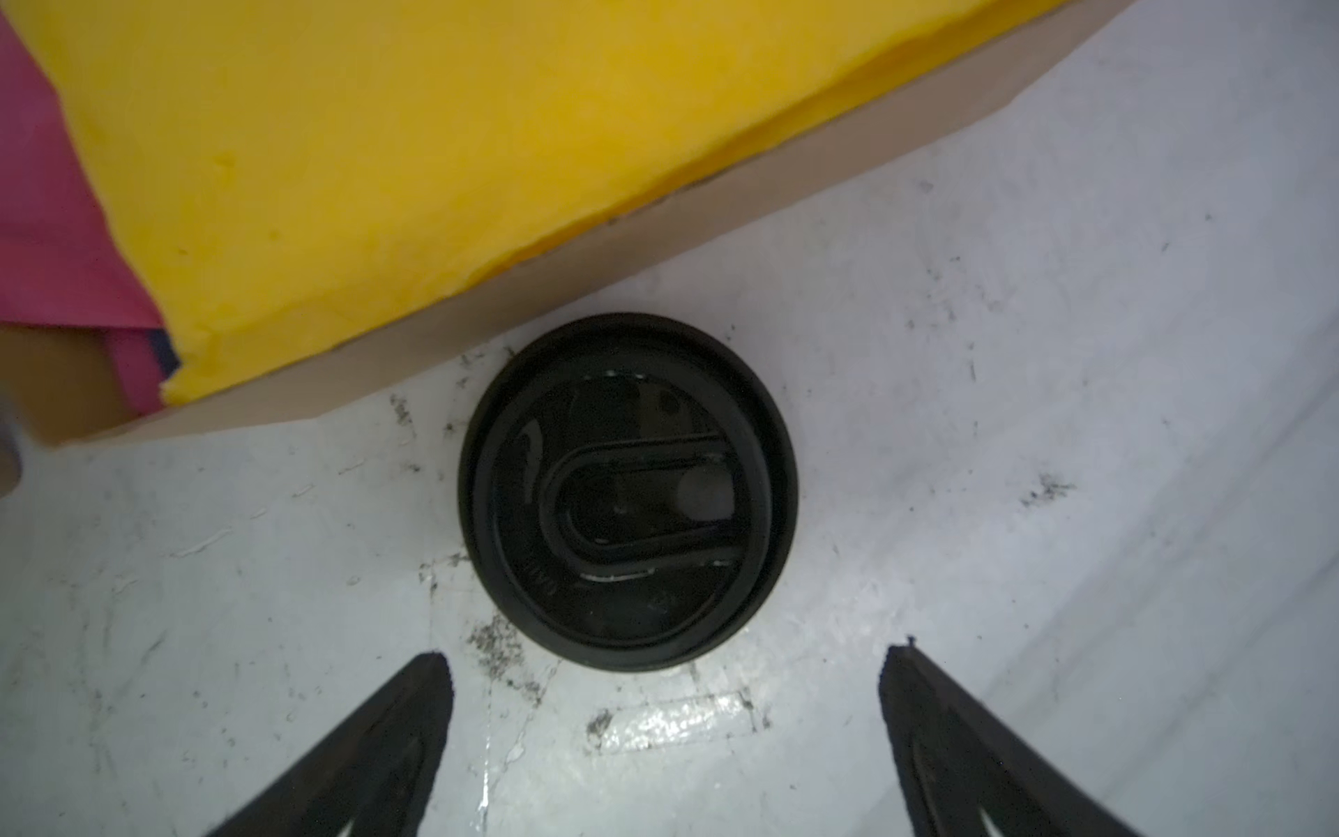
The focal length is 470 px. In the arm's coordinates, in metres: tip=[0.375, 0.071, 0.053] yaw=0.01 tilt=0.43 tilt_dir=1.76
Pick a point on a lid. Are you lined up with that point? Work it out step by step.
Lid: pixel (630, 495)
Going straight down, the gripper lands at: (664, 622)
Error right in the image ~ -0.009 m
Error up in the image ~ 0.028 m
Image right, in the arm's axes = (cos(yaw), sin(yaw)) = (cos(0.01), sin(0.01)) = (1.000, 0.010)
Image up, in the arm's axes = (-sin(yaw), cos(yaw)) = (-0.010, 1.000)
Move = error right * image right + error up * image up = -0.009 * (1.000, 0.010) + 0.028 * (-0.010, 1.000) = (-0.009, 0.028) m
New position = tip + move = (0.375, 0.071) + (-0.009, 0.028) = (0.366, 0.099) m
Distance to move = sqrt((-0.009)**2 + 0.028**2) = 0.029 m
Lined up (within 0.02 m)? 0.029 >= 0.02, so no
